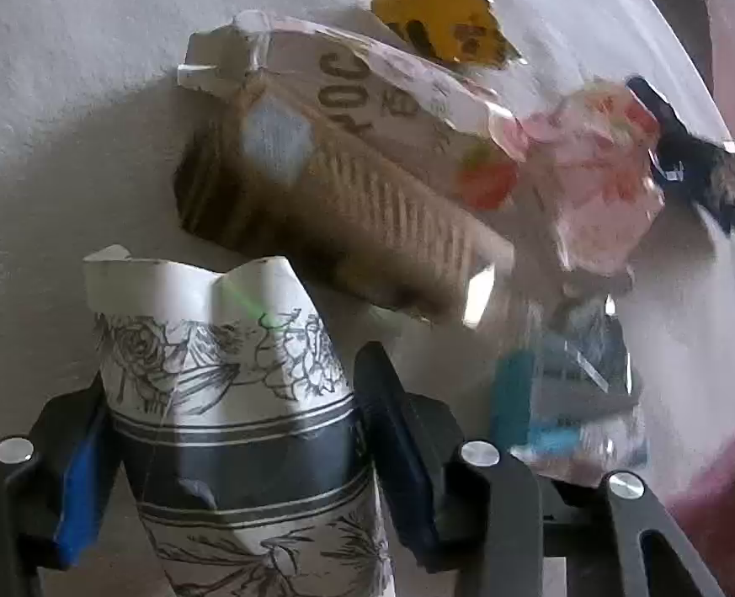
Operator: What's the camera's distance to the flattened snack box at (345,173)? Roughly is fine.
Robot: Approx. 11 centimetres
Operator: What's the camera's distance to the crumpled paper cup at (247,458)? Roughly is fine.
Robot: Approx. 8 centimetres
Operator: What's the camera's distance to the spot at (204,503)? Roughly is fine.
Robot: Approx. 8 centimetres
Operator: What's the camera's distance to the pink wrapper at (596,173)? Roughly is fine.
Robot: Approx. 17 centimetres
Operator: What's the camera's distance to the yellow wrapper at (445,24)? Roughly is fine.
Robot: Approx. 17 centimetres
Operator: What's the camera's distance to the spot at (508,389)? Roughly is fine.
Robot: Approx. 15 centimetres
